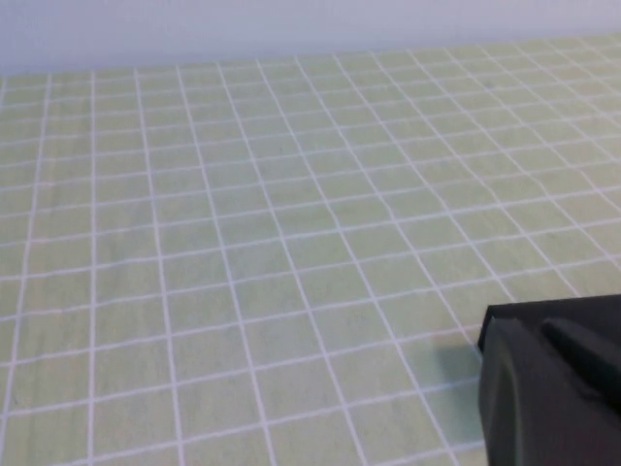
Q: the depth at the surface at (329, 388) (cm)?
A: approx. 35.8 centimeters
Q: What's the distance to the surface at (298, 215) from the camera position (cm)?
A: approx. 49.3 centimeters
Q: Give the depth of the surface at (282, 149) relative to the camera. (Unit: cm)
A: approx. 57.6 centimeters
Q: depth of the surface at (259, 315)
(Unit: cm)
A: approx. 40.6 centimeters
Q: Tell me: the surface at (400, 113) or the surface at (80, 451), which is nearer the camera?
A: the surface at (80, 451)
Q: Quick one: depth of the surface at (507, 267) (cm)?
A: approx. 44.1 centimeters
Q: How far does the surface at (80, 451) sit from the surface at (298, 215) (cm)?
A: approx. 24.7 centimeters
